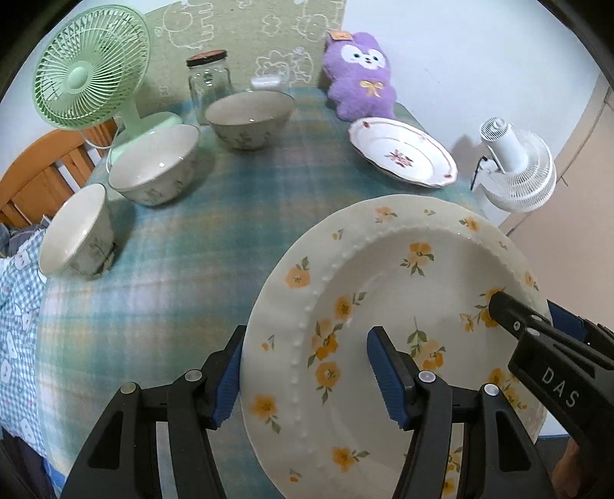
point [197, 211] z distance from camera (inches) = 10.0
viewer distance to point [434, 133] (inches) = 21.9
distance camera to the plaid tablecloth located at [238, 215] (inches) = 10.0
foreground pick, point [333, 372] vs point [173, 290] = point [333, 372]
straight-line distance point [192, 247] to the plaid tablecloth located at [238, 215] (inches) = 2.5
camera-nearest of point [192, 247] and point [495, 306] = point [495, 306]
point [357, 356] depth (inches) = 4.6
